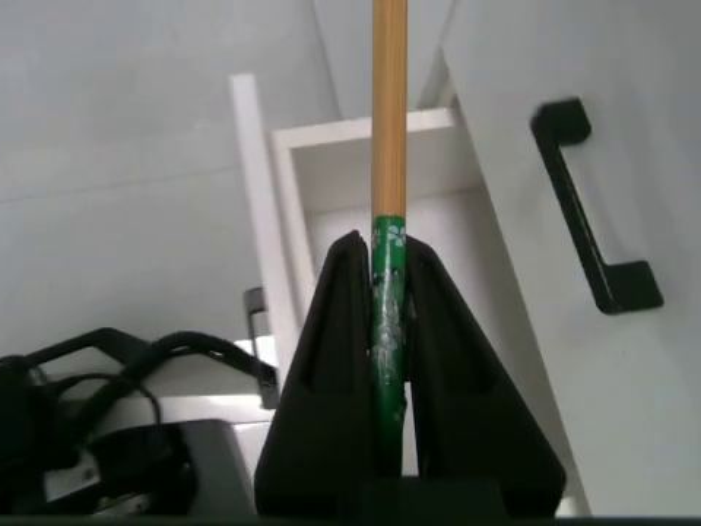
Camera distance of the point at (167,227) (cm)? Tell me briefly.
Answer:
Roughly 86.6 cm from the viewpoint.
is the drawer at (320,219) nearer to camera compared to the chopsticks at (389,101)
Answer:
no
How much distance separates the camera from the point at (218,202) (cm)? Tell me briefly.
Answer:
Estimated at 87.8 cm.
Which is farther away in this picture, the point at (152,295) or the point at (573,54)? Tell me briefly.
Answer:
Probably the point at (152,295).
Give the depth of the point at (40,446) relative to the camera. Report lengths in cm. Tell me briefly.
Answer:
Roughly 51.7 cm.
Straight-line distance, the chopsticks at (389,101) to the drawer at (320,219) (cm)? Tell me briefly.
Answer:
Around 39.7 cm.
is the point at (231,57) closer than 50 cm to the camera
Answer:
no
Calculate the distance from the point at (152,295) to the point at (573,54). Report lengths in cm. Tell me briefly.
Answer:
Around 76.5 cm, point to point.
